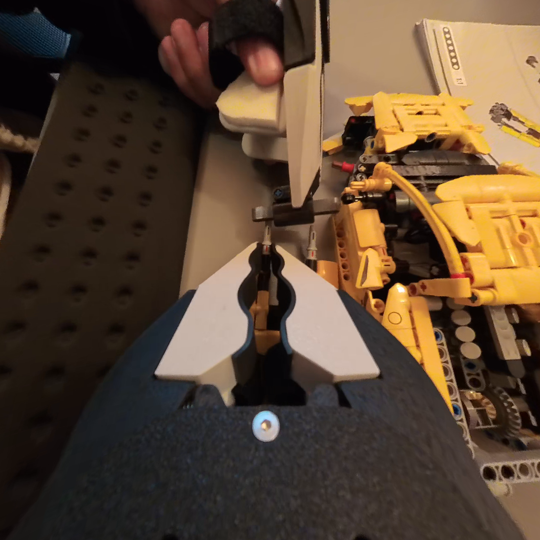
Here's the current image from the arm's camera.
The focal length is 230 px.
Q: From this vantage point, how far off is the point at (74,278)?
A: 0.13 m
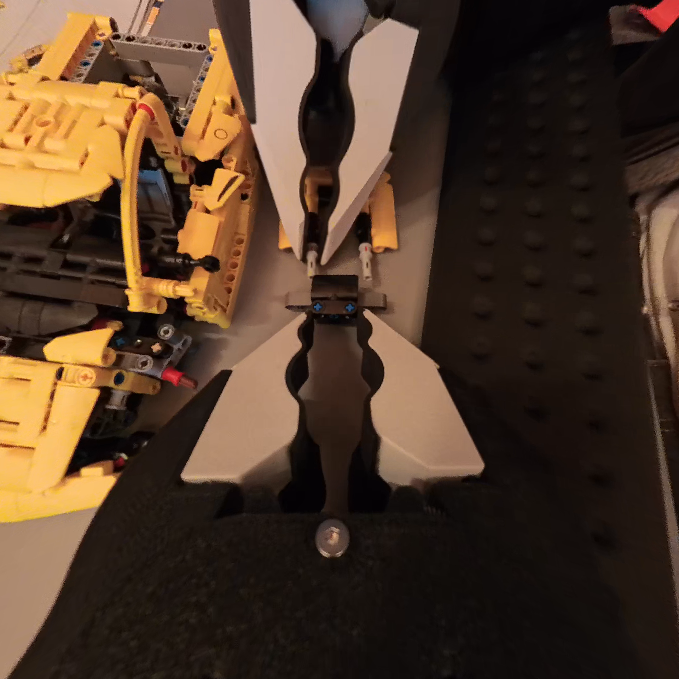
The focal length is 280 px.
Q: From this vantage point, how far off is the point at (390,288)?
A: 0.17 m
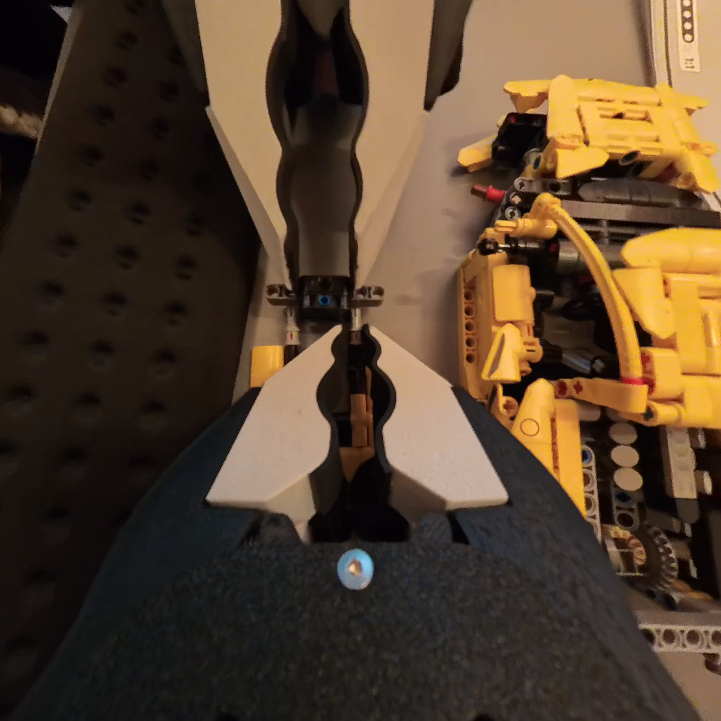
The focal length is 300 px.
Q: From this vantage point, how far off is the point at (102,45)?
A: 0.14 m
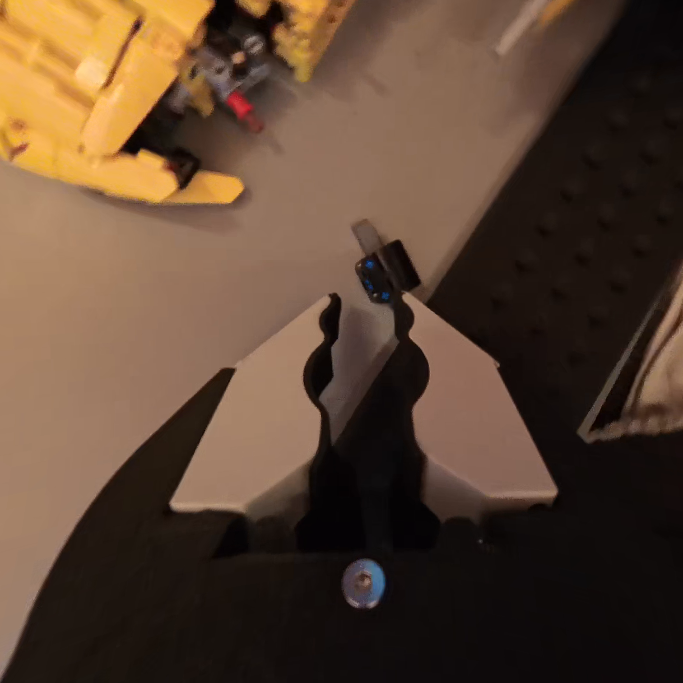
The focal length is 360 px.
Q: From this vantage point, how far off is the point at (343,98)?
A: 0.17 m
